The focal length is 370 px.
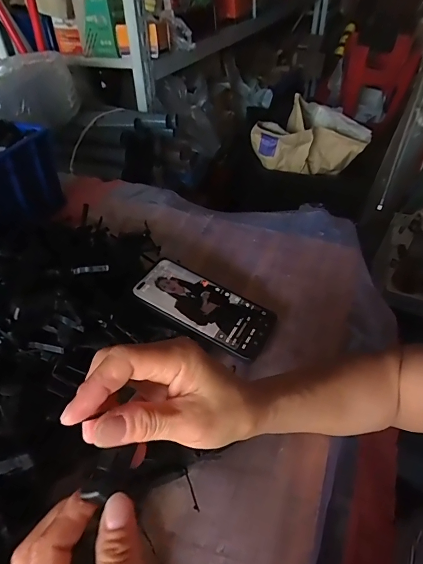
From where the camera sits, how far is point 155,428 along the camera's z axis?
0.203 m

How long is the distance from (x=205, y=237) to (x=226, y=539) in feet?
1.320

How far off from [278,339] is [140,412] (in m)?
0.249

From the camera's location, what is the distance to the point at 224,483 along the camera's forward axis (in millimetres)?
315

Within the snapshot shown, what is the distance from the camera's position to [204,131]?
123.2 centimetres

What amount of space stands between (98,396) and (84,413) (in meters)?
0.011

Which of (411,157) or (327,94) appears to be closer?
(411,157)

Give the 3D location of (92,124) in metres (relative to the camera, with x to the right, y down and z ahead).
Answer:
(-0.274, -0.363, 0.882)

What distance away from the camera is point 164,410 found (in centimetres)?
20.9

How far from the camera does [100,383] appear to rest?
19.4 cm

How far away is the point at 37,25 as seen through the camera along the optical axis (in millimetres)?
916

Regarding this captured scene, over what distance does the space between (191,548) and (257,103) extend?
169.4cm

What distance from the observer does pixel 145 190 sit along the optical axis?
26.89 inches

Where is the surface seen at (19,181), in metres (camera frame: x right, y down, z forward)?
(-0.274, -0.143, 0.544)

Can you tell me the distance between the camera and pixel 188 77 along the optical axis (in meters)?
1.199

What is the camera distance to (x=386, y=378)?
13.12 inches

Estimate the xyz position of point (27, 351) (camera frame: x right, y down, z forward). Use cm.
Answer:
(-17.2, 6.5, 34.9)

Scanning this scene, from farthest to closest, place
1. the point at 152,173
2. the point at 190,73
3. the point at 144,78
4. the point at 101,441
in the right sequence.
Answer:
the point at 190,73, the point at 152,173, the point at 144,78, the point at 101,441

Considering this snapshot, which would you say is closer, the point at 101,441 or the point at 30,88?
the point at 101,441

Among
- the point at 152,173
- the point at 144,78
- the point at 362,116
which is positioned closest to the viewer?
the point at 144,78

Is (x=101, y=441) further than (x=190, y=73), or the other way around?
(x=190, y=73)

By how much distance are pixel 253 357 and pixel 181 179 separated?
926 mm

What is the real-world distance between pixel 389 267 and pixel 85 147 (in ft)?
2.445
